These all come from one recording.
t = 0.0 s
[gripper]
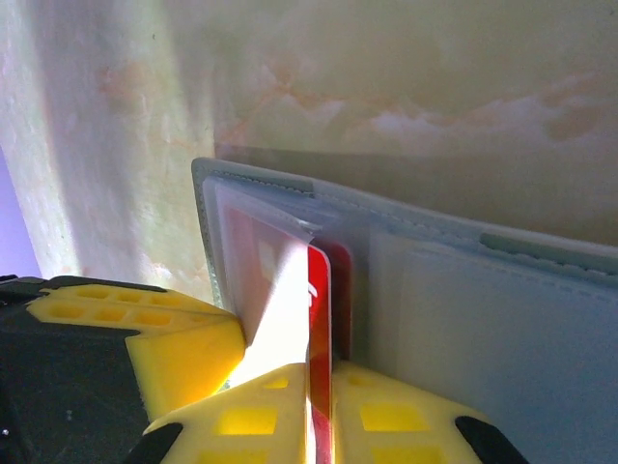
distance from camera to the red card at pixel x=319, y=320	8 centimetres.
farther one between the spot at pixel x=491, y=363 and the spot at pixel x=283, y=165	The spot at pixel x=283, y=165.
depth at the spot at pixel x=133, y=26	15 centimetres.
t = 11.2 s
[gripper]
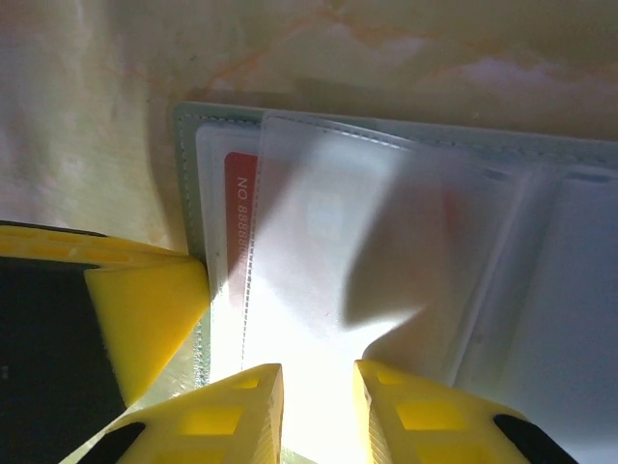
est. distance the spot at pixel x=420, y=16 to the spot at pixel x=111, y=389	10 centimetres.
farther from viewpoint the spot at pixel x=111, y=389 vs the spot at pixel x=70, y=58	The spot at pixel x=70, y=58.
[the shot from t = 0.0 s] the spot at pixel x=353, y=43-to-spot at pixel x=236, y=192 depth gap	3 centimetres.
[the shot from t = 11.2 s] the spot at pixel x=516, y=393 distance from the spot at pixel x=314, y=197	6 centimetres.
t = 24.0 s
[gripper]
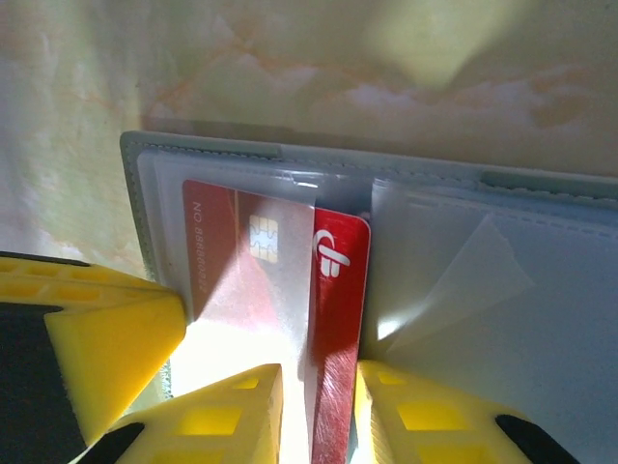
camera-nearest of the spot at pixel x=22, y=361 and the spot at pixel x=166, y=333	The spot at pixel x=22, y=361.
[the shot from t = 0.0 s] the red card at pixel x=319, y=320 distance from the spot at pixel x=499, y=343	4 centimetres.
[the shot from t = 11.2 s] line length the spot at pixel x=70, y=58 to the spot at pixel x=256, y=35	8 centimetres.
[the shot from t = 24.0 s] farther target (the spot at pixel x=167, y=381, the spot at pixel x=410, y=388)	The spot at pixel x=167, y=381.
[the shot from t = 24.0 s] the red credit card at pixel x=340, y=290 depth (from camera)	9 centimetres.
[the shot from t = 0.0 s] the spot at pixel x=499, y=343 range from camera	7 centimetres.
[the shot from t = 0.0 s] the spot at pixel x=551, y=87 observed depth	6 centimetres.
